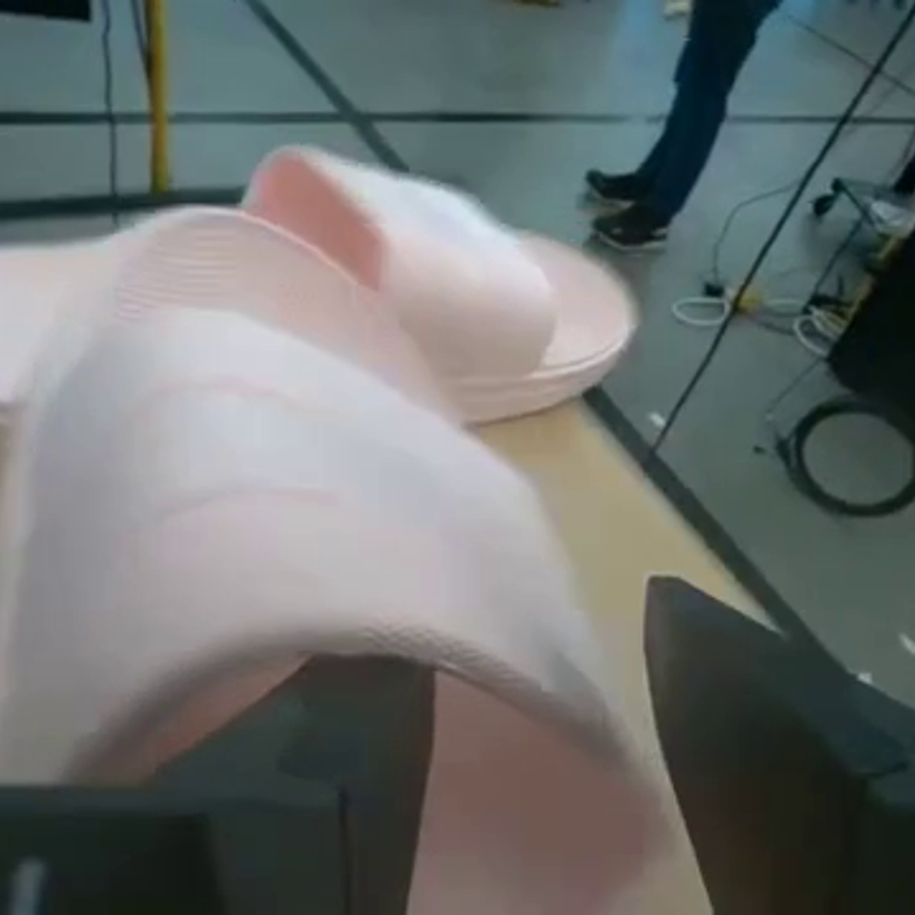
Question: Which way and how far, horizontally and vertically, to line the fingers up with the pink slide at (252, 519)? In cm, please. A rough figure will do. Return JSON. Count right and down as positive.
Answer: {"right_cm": -4, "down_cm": -2}

